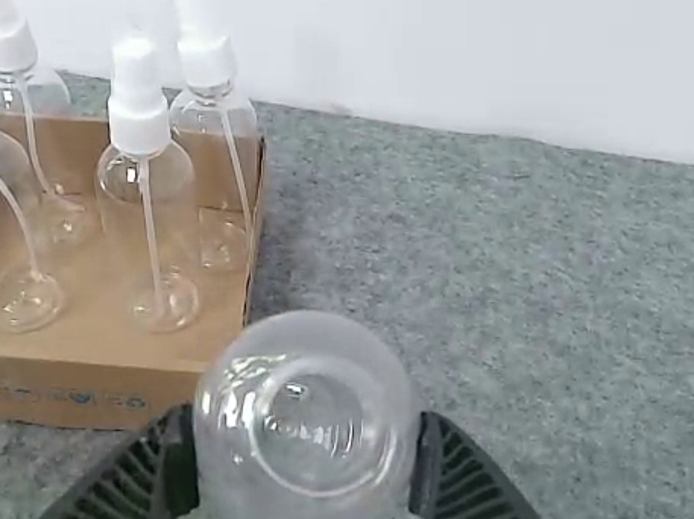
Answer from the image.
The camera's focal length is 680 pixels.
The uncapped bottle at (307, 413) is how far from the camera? 0.125 m
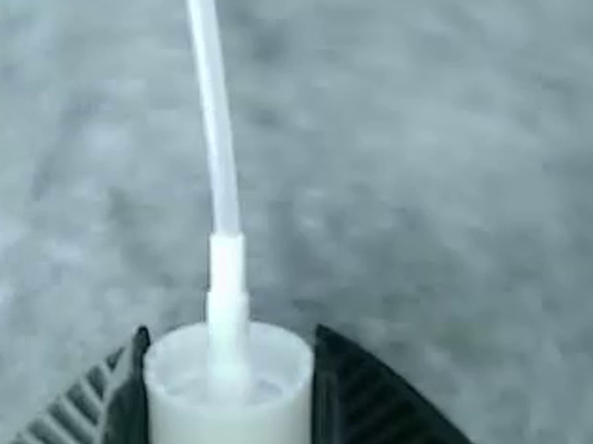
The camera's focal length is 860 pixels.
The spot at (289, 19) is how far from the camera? 0.113 m
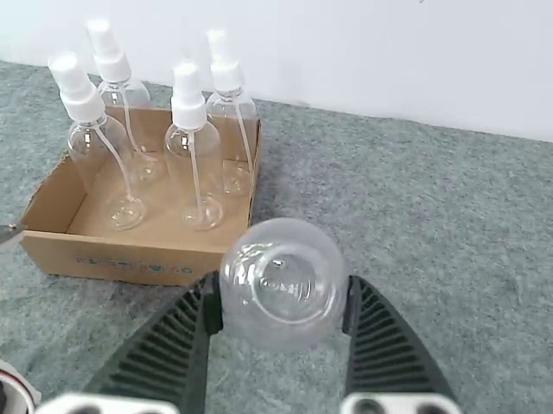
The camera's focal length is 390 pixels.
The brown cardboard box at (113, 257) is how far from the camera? 0.276 m
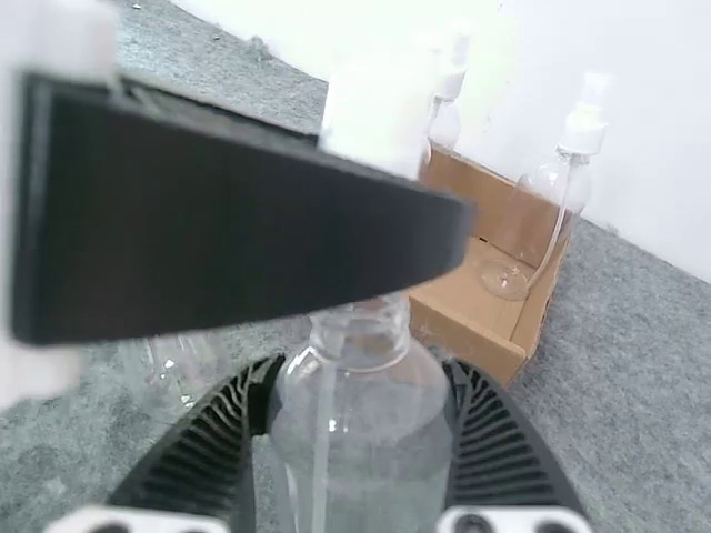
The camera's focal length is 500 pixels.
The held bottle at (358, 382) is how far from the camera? 0.101 m
